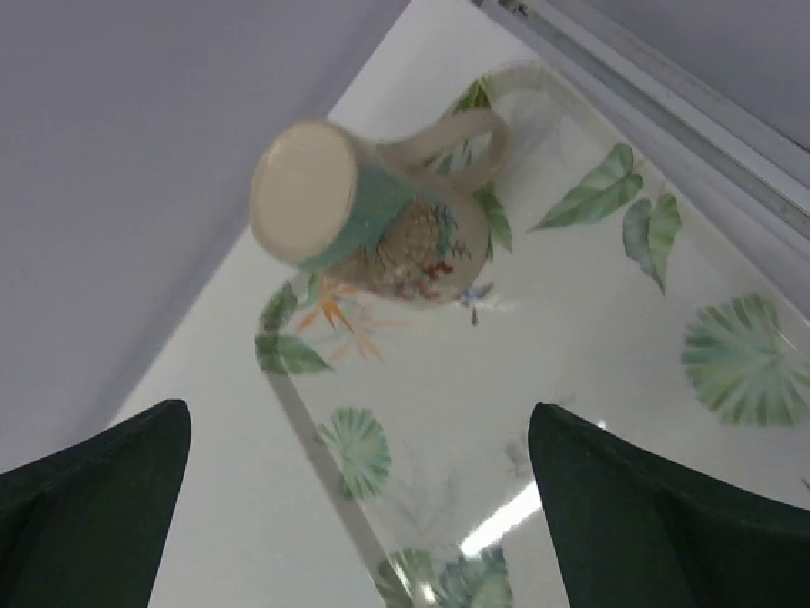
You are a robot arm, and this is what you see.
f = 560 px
<question>camera fixed. does the leaf-print tray at (616, 310) move left or right to get centred horizontally?
a) right b) left</question>
<answer>b</answer>
<question>What vertical direction in the picture is the cream mug from the leaf-print tray at (616, 310), up or down?
a) up b) down</question>
<answer>a</answer>
<question>Does the cream mug measure more than 200 millimetres in width?
a) No b) Yes</question>
<answer>a</answer>
